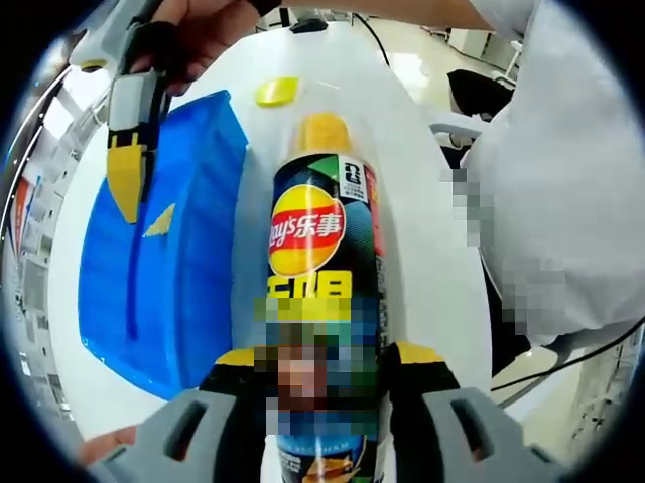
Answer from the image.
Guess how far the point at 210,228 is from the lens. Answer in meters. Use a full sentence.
The z-distance from the camera to the point at 210,228 is 0.13 meters.

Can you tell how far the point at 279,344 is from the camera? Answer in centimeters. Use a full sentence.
From the viewpoint of this photo, the point at 279,344 is 8 centimeters away.

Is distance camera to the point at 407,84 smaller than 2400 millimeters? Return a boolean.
true

